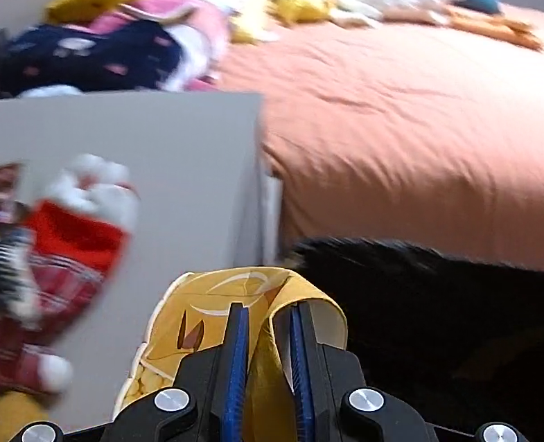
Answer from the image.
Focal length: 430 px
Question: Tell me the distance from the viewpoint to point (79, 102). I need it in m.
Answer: Roughly 0.428 m.

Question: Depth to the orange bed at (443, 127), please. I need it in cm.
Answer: Roughly 91.6 cm.

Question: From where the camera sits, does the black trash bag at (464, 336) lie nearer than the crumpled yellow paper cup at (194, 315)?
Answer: No.

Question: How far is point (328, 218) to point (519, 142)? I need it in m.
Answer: Roughly 0.506 m.

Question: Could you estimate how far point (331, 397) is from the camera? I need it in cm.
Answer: Roughly 8.0 cm.

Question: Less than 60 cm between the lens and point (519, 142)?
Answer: No.

